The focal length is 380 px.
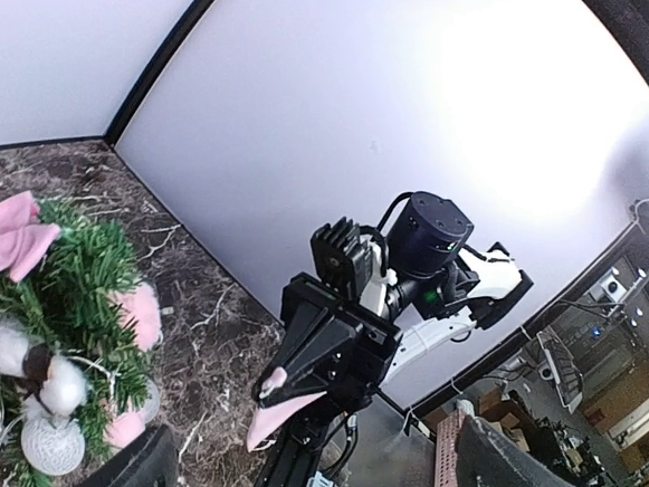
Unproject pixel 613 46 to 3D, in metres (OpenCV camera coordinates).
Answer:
(0.596, -0.399, 0.556)

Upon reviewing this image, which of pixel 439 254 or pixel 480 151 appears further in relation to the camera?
pixel 480 151

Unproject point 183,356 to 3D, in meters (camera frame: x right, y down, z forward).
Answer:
(-0.217, 0.176, 0.548)

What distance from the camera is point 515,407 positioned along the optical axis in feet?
10.85

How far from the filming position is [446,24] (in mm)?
635

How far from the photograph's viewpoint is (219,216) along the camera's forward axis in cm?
84.2

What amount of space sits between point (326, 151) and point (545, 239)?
0.48m

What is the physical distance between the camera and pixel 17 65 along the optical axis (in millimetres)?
444

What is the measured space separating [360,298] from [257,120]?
0.60 meters

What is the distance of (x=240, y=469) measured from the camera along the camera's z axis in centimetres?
46.6

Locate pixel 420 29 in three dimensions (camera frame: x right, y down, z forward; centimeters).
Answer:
(19.0, -41.4, 65.0)

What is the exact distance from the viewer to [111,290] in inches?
7.39

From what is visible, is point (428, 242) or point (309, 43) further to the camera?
point (309, 43)

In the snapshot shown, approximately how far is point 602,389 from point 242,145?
5.90 meters

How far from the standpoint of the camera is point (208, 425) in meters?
0.48

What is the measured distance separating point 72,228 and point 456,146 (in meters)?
0.67

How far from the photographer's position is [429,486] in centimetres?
71.8

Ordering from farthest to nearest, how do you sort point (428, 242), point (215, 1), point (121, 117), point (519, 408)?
1. point (519, 408)
2. point (121, 117)
3. point (215, 1)
4. point (428, 242)

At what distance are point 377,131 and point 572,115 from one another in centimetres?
40.4

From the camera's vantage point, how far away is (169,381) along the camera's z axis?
19.42 inches

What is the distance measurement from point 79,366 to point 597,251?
0.88m

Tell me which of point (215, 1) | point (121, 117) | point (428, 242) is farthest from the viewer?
point (121, 117)

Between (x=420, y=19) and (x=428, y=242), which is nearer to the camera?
(x=428, y=242)
